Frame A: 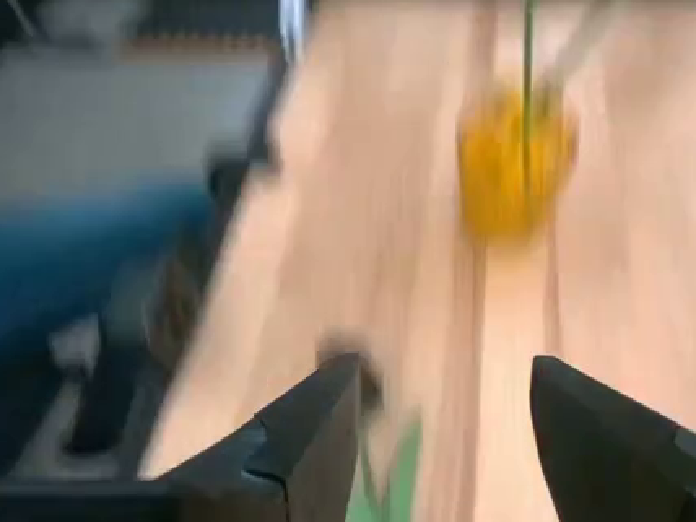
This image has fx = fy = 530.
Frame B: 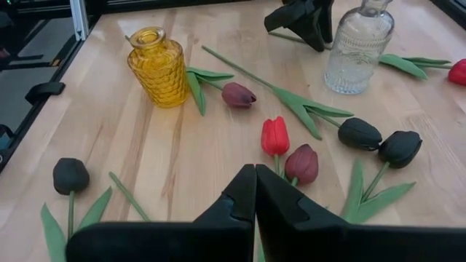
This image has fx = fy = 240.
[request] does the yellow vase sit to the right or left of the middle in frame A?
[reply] right
